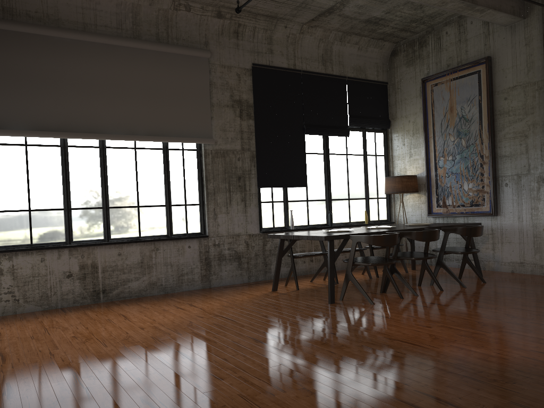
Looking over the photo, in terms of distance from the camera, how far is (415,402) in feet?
10.9

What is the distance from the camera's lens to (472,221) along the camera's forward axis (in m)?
9.75

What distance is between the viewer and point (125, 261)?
8.14 metres

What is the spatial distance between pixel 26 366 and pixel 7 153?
13.3 ft

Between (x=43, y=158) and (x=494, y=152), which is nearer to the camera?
(x=43, y=158)

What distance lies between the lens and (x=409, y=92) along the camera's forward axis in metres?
11.0

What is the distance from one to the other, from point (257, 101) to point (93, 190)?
3.70 meters

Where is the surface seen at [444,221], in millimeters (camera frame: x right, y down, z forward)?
(3782, 45, 10329)

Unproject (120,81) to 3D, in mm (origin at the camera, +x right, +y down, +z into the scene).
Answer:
(-2602, -2369, 8105)

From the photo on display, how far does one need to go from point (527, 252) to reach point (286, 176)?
485cm

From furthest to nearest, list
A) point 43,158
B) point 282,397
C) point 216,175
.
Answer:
point 216,175, point 43,158, point 282,397

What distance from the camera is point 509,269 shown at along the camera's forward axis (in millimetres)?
9101

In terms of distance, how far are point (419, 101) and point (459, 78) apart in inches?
44.8

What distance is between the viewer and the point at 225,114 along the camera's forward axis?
30.1 feet

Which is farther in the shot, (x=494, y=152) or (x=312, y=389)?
(x=494, y=152)

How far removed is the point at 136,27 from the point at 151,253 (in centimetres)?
398

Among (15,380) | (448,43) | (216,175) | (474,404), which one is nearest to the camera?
(474,404)

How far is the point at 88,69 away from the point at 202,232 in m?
3.45

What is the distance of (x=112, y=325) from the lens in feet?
20.3

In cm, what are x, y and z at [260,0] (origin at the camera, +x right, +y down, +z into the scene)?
(-21, -400, 861)

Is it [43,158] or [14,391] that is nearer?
[14,391]

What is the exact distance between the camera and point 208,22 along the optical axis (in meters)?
8.96

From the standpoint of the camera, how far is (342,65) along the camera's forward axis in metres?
10.7
